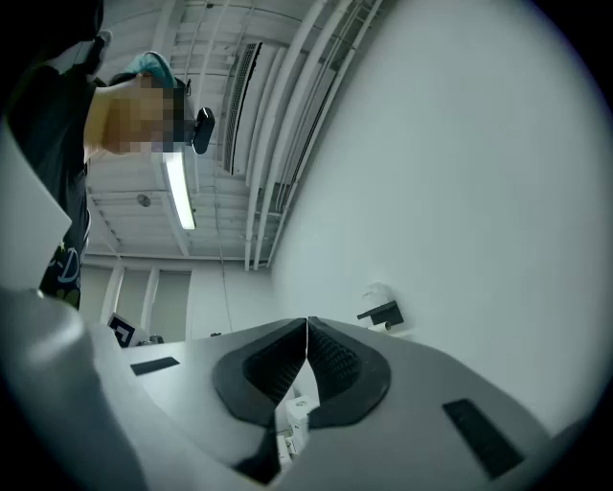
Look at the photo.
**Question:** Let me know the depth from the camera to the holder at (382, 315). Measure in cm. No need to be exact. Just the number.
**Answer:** 58

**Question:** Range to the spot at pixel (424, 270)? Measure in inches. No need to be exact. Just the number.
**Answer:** 17

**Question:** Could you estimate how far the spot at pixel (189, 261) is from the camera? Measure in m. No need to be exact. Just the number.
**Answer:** 2.48

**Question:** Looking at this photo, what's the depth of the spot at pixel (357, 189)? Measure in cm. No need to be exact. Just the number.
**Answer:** 79

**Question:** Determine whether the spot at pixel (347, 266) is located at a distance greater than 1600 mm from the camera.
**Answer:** no

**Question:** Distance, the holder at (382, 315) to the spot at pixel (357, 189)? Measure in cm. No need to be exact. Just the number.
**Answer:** 68

